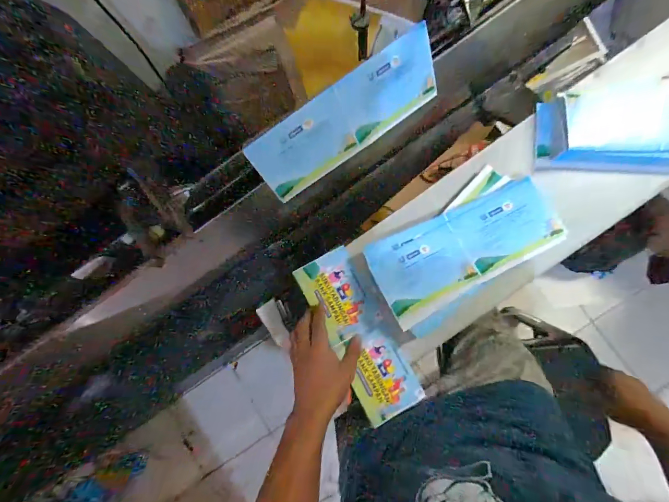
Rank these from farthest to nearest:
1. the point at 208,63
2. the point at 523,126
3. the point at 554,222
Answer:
the point at 208,63 > the point at 523,126 > the point at 554,222

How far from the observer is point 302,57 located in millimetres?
980

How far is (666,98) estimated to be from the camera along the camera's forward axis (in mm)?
600

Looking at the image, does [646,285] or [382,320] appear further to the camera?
[646,285]

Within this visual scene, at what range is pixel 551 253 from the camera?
114.7 centimetres

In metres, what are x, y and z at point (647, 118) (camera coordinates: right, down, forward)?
(0.591, -0.251, 0.619)

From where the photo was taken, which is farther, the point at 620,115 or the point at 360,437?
the point at 620,115

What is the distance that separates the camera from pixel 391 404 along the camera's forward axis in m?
0.569

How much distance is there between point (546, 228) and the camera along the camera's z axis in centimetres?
52.7

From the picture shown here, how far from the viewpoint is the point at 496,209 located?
547 millimetres

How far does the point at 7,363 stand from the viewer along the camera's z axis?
17.49 inches

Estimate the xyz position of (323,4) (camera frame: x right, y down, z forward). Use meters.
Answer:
(-0.030, -0.682, 0.908)

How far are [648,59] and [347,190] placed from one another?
600 millimetres

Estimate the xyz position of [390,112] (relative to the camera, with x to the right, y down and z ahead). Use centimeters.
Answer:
(8.8, -21.6, 51.3)

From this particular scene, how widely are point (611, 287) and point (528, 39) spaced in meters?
0.918

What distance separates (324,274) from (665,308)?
1.367 m

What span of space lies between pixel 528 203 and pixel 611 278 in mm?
926

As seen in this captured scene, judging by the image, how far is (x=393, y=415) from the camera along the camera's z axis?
0.565m

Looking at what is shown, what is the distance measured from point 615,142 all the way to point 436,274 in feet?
1.584

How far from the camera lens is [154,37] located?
756 millimetres

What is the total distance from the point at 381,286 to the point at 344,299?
76 millimetres

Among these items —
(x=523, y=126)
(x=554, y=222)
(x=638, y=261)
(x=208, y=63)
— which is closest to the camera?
(x=554, y=222)

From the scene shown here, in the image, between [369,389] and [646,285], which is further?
[646,285]
